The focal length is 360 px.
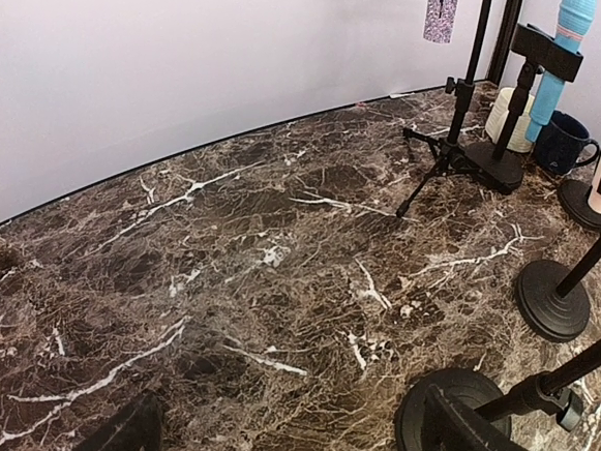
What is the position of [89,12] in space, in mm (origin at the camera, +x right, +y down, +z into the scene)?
(-267, -274, 341)

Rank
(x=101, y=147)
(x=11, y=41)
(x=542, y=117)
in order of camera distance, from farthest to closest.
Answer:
(x=101, y=147) → (x=542, y=117) → (x=11, y=41)

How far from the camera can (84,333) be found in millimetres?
325

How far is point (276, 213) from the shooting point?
0.45 meters

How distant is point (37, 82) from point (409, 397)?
1.884 ft

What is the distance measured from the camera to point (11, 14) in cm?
28.2

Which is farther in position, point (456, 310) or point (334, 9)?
point (334, 9)

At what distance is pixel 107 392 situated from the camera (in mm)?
285

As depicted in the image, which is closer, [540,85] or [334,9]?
[540,85]

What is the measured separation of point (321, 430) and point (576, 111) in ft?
2.83

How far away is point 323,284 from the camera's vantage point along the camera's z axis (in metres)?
0.38

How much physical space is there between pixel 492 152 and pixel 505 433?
41.1cm

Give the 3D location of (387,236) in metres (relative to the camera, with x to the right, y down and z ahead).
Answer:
(0.105, 0.013, 0.422)

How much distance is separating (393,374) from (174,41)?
493 mm

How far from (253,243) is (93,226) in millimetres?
229

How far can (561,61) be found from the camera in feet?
1.07

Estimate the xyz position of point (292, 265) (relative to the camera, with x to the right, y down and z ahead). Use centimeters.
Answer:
(-0.9, 4.4, 39.3)

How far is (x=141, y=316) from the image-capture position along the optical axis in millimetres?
345

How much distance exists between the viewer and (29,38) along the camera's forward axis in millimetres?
317

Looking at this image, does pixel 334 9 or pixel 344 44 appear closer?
pixel 334 9

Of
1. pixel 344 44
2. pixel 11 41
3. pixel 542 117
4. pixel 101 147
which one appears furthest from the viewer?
pixel 344 44

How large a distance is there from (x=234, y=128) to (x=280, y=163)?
0.13 meters

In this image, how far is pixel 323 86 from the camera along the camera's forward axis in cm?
60.4
